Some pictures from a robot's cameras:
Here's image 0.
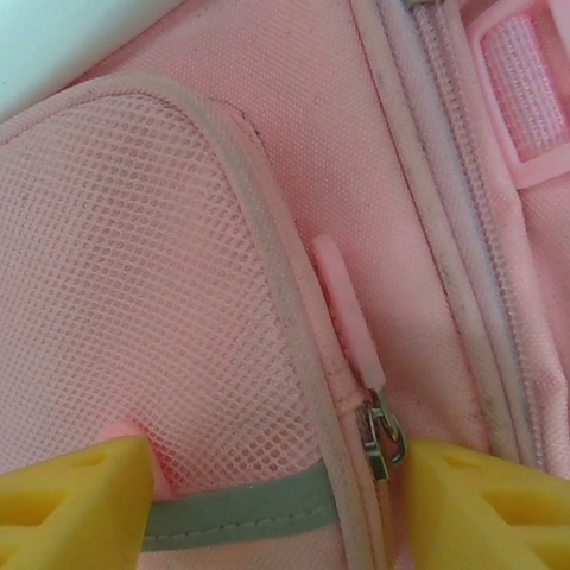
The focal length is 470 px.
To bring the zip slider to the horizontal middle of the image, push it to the left.
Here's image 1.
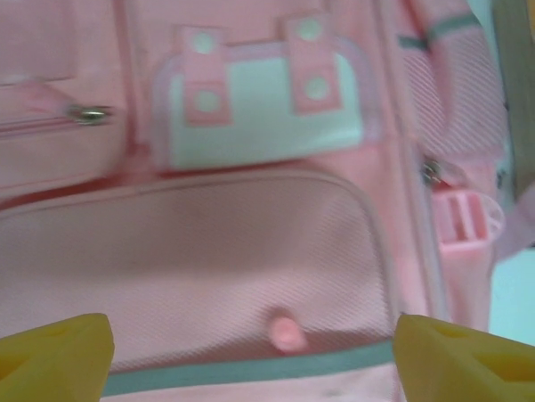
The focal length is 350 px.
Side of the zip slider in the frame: left.
